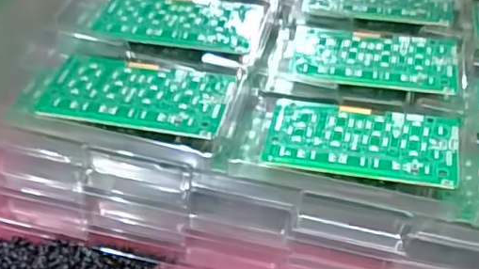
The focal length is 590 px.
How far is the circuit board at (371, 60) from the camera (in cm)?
34.2
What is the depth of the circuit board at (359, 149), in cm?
29.9
